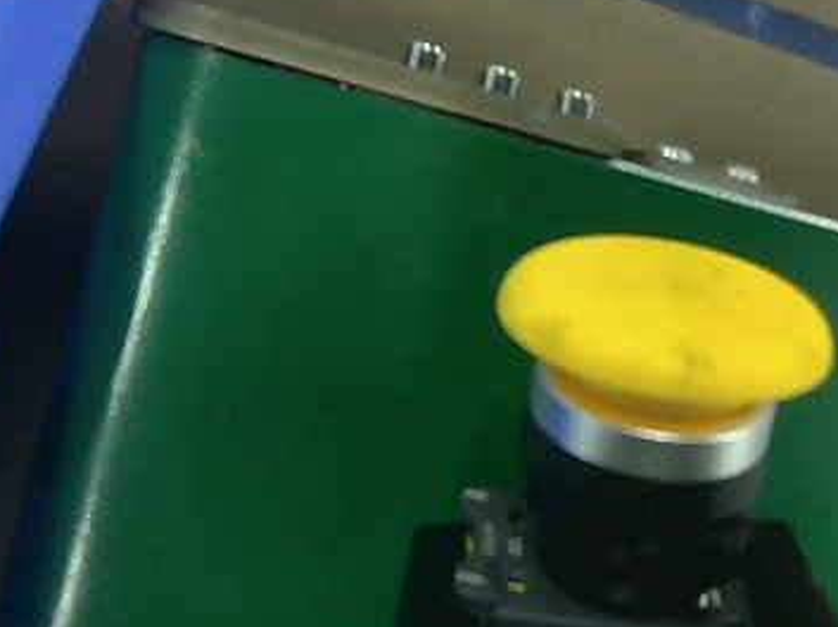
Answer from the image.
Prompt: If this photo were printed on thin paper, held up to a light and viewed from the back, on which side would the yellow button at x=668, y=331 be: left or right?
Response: left

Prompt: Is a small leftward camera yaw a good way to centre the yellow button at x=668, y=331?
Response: no

